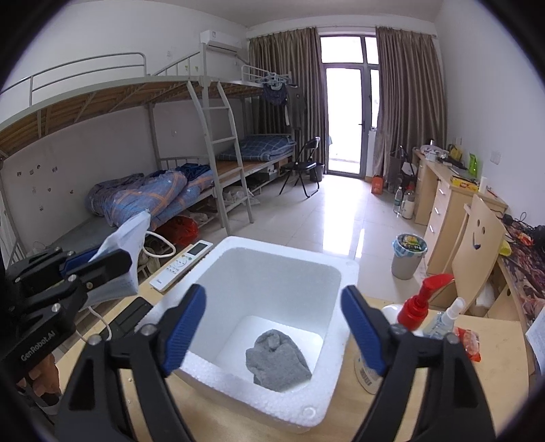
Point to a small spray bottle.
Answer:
[443, 318]

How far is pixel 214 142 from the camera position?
1.524 meters

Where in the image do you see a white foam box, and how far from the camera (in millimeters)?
[327, 272], 220 millimeters

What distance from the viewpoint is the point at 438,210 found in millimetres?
1220

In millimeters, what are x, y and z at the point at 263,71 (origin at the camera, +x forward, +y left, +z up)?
(2080, 118, 2038)

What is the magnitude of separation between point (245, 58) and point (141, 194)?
333.4cm

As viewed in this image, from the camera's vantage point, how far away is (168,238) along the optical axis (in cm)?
169.3

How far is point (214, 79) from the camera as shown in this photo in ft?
4.772

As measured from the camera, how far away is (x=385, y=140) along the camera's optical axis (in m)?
2.586

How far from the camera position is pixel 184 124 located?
2.356 meters

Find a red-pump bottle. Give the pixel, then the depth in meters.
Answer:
(414, 313), 0.143 meters

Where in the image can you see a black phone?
(129, 316)

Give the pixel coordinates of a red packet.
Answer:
(468, 343)

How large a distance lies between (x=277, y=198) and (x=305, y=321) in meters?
2.446

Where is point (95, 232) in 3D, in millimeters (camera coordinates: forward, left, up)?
(1209, 1405, -3)

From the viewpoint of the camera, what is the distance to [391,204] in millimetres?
2429

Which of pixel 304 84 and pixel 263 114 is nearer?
pixel 304 84

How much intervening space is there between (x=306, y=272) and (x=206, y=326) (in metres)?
0.136

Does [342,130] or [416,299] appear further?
[342,130]

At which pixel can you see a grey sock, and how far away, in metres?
(278, 360), 0.235 metres

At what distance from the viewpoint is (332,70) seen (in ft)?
8.464

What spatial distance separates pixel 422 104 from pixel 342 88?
4.382 ft

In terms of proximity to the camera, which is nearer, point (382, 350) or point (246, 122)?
point (382, 350)
